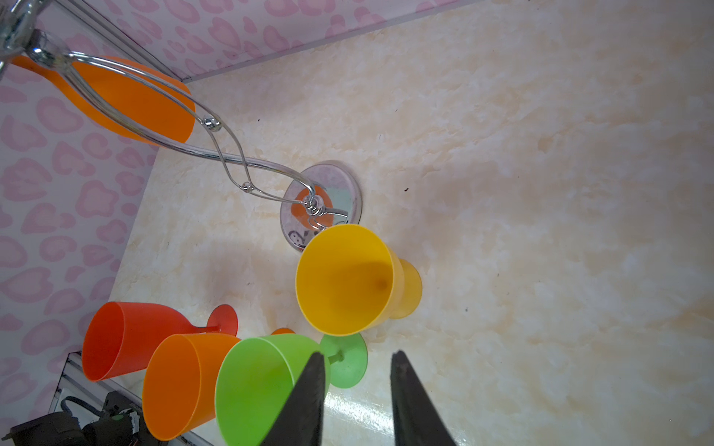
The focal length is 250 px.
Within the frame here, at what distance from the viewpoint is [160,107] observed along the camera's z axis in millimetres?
219

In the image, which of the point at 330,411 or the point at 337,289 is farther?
the point at 330,411

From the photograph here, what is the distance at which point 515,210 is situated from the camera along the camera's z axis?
30.6 cm

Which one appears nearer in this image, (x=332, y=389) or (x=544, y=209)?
(x=544, y=209)

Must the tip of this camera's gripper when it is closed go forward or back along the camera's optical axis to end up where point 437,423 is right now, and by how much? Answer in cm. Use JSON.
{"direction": "back", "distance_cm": 3.3}

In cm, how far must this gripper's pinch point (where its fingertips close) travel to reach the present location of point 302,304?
11.9

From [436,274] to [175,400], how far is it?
1.055 feet

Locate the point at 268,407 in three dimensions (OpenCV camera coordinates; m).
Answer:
(-0.083, 0.166, 0.242)

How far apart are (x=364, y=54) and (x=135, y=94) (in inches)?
15.18

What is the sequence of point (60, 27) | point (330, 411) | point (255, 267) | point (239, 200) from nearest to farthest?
point (330, 411) < point (255, 267) < point (239, 200) < point (60, 27)

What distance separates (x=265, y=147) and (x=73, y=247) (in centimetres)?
54.8

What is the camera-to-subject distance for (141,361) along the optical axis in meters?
0.304

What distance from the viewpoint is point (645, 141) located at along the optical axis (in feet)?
0.893

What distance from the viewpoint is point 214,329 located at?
0.428 m

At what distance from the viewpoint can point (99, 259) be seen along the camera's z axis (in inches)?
25.62

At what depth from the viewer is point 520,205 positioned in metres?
0.305

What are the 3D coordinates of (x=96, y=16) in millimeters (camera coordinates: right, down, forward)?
(-611, -460, 590)

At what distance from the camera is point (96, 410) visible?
48.8 cm

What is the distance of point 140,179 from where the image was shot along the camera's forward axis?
0.719 meters

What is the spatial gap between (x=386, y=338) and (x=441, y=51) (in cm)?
41.9

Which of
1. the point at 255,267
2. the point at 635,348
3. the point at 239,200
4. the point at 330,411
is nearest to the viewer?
the point at 635,348

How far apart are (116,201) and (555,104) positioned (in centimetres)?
97.0

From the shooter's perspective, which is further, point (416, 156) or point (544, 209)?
point (416, 156)

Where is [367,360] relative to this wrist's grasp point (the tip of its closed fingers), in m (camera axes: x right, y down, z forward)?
(0.018, 0.118, 0.237)

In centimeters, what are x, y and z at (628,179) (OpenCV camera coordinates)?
(29.7, -4.6, 27.0)

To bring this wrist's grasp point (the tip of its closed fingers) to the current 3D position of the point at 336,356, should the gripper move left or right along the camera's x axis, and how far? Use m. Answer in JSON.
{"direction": "left", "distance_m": 0.024}

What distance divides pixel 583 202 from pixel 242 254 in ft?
1.669
